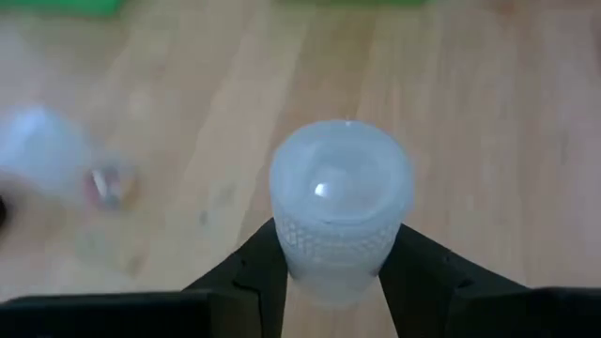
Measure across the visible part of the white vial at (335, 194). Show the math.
Real size ~ 4.6 cm
Edge pixels: (299, 280), (365, 124)
Size in pixels = sqrt((365 - 299)**2 + (280 - 124)**2) = 169 px
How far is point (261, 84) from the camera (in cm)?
20.9
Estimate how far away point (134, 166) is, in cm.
19.1
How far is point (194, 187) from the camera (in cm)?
18.1
